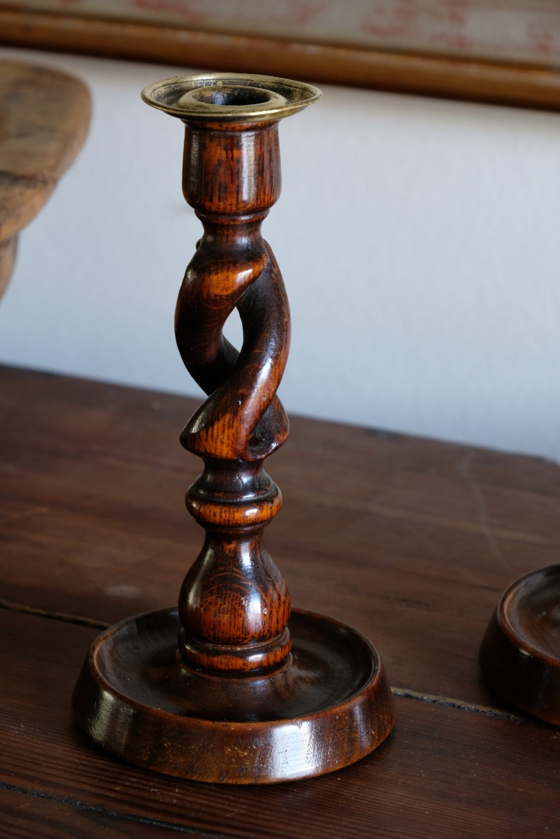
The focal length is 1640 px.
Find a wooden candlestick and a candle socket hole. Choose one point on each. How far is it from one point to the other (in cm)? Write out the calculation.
Wooden candlestick: pixel (235, 587), depth ≈ 53.0 cm
Candle socket hole: pixel (231, 96), depth ≈ 51.1 cm
Gap across the image ≈ 15.5 cm
Depth gap = 53.0 − 51.1 = 1.9 cm
Straight-line distance = √(gap across the image² + depth gap²) = √(15.5² + 1.9²) = 15.6 cm
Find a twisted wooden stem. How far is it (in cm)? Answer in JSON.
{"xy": [234, 403], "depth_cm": 51.5}
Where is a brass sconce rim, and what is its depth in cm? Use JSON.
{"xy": [231, 96], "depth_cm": 51.1}
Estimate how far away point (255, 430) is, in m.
0.527
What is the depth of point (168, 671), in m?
0.544
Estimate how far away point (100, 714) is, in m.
0.528
